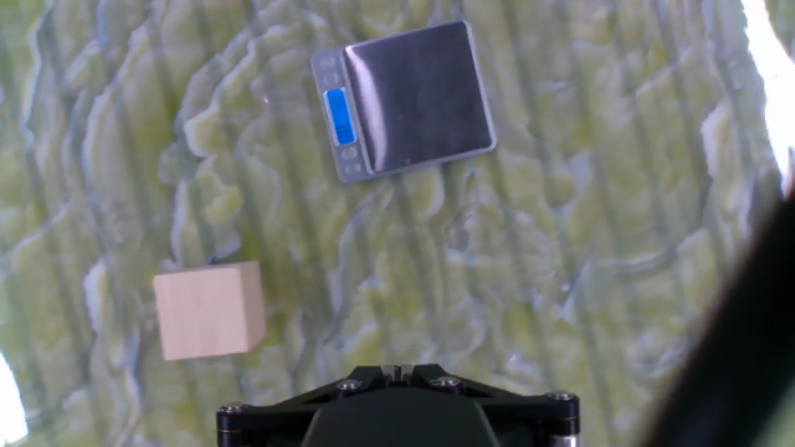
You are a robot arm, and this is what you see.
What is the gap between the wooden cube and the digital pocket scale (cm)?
9.1 centimeters
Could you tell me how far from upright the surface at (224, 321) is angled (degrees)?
88 degrees
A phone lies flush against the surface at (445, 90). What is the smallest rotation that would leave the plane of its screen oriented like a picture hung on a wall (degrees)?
90 degrees
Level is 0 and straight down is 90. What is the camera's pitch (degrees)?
89 degrees
